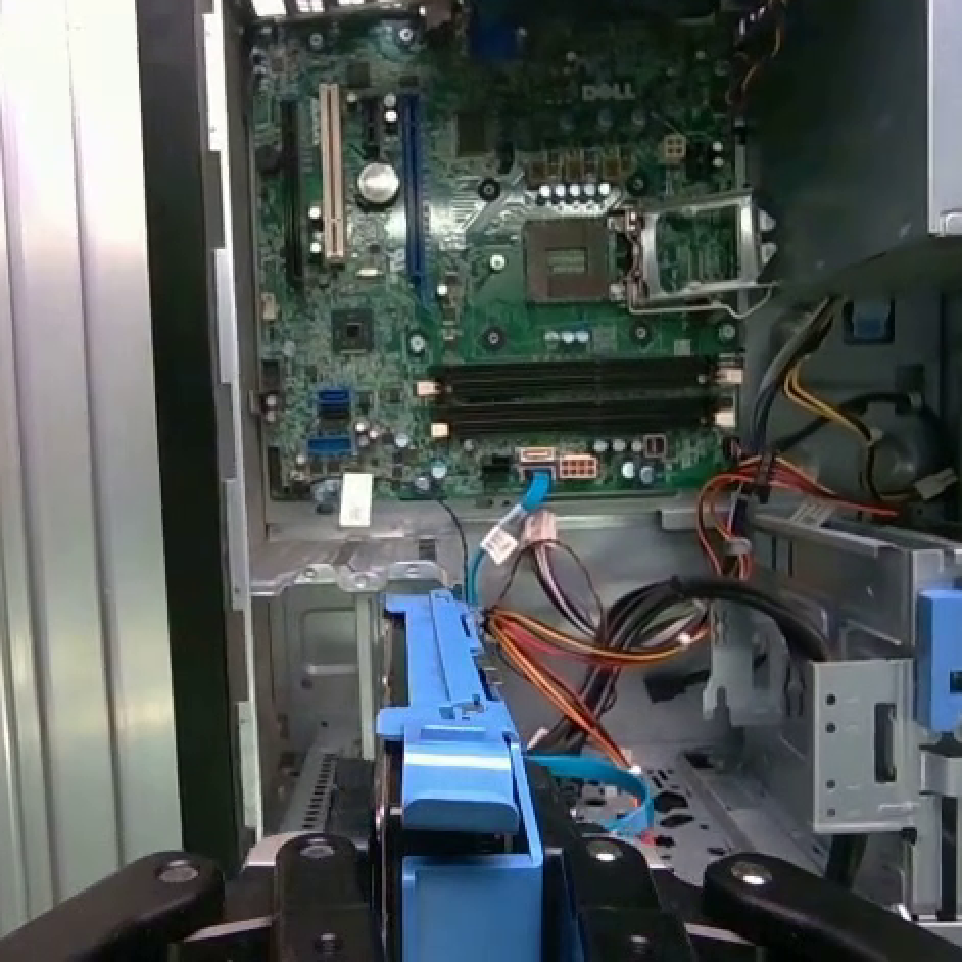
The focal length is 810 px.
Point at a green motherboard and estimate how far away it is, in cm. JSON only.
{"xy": [470, 323], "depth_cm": 41.5}
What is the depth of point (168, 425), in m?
0.264
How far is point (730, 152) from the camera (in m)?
0.403
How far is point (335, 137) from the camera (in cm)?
40.1
